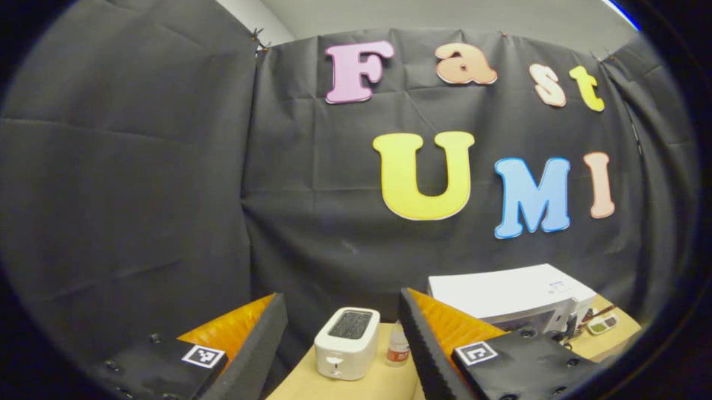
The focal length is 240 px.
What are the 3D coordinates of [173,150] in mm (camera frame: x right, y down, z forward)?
(-520, -155, 521)

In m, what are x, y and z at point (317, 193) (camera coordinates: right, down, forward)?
(-0.131, -0.025, 0.798)

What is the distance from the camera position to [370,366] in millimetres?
497

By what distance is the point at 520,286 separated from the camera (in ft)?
1.56

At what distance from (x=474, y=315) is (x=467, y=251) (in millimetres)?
360

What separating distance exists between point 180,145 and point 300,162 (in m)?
0.42

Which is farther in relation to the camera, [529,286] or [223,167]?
[223,167]

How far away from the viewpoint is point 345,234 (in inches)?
30.40

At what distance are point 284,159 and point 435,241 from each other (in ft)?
2.03

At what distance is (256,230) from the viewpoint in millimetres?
826

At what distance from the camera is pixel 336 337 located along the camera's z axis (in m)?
0.48

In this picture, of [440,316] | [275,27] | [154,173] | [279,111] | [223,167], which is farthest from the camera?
[275,27]

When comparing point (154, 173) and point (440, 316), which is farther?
point (154, 173)

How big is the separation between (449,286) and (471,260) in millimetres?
211

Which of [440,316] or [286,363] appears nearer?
[440,316]

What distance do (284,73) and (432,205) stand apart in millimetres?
878

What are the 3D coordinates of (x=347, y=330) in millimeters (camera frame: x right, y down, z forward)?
(-17, 368, 510)

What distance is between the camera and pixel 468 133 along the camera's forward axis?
0.75 meters

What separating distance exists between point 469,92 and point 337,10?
6.490ft

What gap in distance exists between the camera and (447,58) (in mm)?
768

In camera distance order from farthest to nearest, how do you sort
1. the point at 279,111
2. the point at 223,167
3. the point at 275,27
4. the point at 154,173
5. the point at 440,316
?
1. the point at 275,27
2. the point at 279,111
3. the point at 223,167
4. the point at 154,173
5. the point at 440,316

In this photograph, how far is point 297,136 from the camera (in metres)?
0.83

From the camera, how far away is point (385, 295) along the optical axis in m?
0.74
